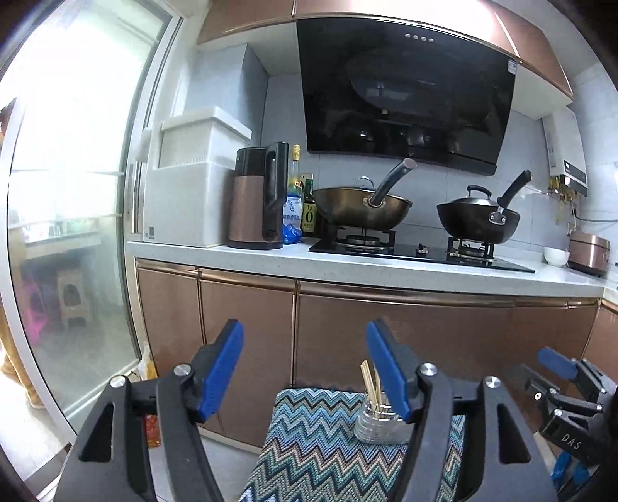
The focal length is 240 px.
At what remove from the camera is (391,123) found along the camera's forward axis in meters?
0.81

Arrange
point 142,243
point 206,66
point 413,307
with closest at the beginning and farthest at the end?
point 413,307 → point 142,243 → point 206,66

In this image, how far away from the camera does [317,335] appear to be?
52.9 centimetres

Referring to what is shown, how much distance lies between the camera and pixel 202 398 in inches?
2.62

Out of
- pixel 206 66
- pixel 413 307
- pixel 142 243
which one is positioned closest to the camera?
pixel 413 307

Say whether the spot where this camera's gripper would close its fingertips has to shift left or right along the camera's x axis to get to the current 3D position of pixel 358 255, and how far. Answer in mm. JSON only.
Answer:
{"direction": "right", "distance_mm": 127}

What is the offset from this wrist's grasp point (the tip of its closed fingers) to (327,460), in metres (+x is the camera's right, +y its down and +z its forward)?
(0.041, 0.344, 0.199)

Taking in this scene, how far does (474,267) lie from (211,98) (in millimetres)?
1059

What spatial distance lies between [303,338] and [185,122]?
0.64m

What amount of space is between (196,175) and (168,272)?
27.5 cm

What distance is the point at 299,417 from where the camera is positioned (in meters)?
0.44

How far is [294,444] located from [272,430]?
0.06 m

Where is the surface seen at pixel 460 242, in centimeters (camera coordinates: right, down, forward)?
(55.4, -6.2, 72.1)

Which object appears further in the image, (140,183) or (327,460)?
(140,183)

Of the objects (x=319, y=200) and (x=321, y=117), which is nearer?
(x=319, y=200)

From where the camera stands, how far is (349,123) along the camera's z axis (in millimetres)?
837

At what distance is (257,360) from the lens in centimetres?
57.6

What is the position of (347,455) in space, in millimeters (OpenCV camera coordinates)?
(80, 379, 338)

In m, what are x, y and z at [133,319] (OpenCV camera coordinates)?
(-0.718, 0.250, 0.776)

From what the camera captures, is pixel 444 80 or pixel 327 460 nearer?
pixel 327 460

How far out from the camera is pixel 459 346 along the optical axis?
1.543ft

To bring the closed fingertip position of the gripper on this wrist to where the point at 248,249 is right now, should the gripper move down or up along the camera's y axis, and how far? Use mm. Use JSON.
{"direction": "up", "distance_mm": 60}

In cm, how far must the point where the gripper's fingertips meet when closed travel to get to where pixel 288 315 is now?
41.5

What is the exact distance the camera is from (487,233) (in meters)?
0.57

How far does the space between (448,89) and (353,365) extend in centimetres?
92.4

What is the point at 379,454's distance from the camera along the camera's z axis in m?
0.33

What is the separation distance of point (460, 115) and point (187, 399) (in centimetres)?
97.0
